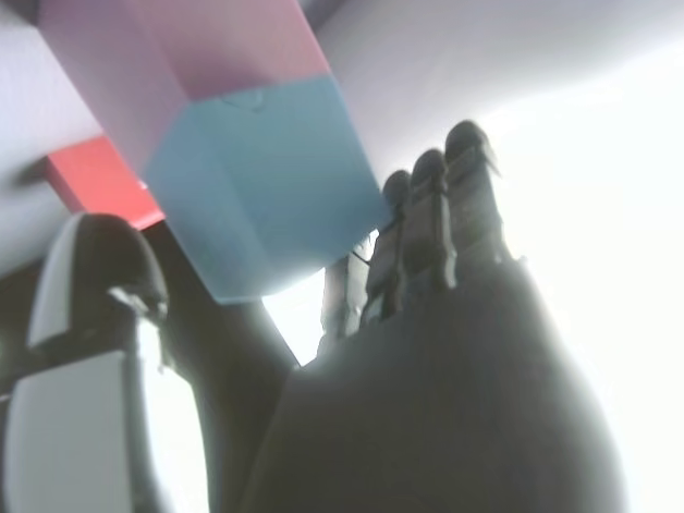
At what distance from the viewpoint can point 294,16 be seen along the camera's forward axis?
0.15m

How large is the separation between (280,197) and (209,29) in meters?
0.06

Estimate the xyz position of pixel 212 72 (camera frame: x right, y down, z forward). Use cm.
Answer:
(-3.9, -5.6, 11.5)

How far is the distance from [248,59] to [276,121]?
3.1 centimetres

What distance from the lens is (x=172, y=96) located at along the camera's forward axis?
0.11 meters

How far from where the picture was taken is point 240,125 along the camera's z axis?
104mm

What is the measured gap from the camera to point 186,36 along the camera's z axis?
0.365ft

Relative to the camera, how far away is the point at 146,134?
0.13 meters

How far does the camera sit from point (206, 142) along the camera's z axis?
98 millimetres

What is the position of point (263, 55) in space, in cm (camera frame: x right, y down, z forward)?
(-2.7, -7.0, 13.1)

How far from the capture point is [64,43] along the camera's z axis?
0.13m

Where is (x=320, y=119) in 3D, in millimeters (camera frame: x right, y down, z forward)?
(-7, -47, 126)

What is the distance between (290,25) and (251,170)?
7.7 centimetres

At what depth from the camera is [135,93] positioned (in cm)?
12.0

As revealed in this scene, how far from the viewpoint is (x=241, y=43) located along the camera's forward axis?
0.411 feet
